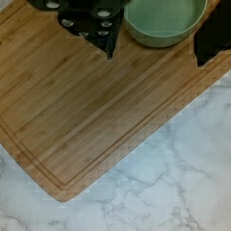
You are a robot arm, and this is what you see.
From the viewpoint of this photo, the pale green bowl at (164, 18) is 17.9 inches away.
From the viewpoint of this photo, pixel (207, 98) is 17.6 inches away.
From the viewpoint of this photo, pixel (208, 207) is 16.8 inches away.
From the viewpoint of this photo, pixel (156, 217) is 16.7 inches away.
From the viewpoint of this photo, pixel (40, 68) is 17.5 inches away.
